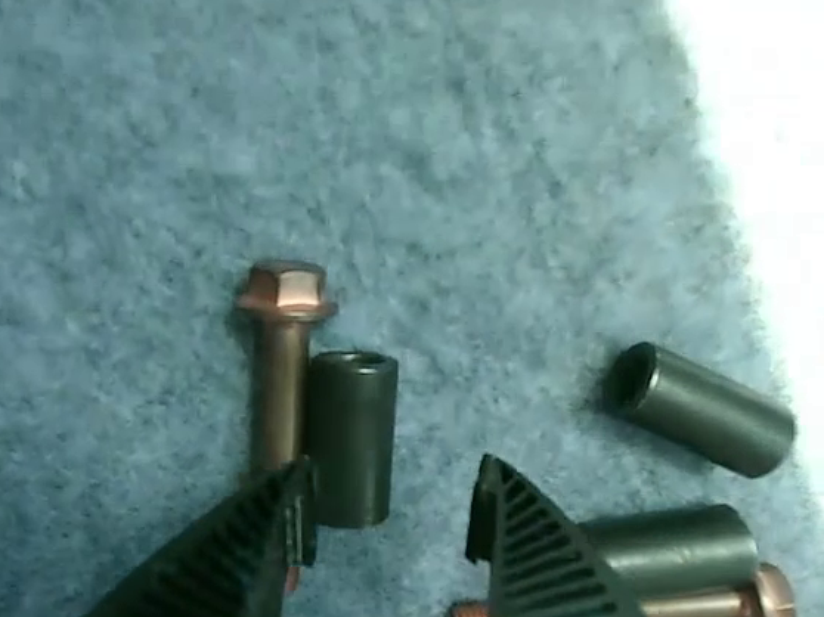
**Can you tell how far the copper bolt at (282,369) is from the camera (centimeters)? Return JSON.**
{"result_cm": 13.7}

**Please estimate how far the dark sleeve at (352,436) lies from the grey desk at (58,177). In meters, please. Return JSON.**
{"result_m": 0.080}

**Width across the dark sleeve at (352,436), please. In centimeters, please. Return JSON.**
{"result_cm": 1.9}

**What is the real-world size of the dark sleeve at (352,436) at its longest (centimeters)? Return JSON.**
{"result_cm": 3.7}

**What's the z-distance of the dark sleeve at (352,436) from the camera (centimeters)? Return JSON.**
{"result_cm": 13.4}

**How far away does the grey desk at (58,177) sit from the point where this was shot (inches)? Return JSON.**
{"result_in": 5.4}

